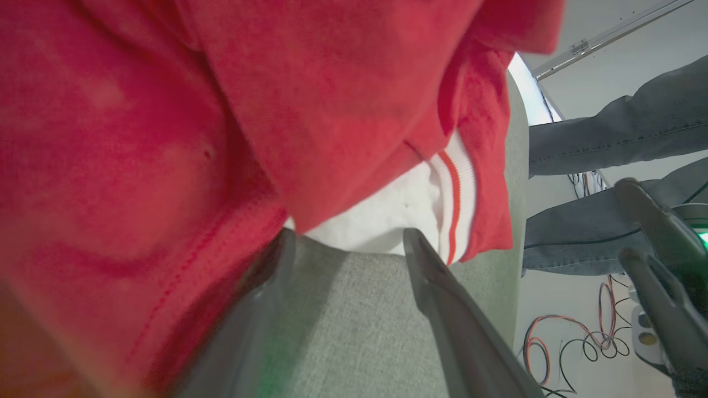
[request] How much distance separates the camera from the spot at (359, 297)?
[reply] ~5.0in
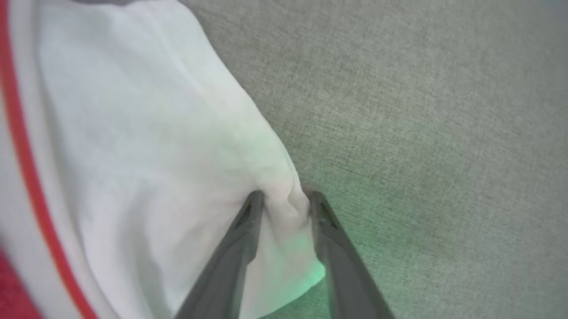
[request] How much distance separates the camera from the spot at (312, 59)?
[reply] ~4.5in
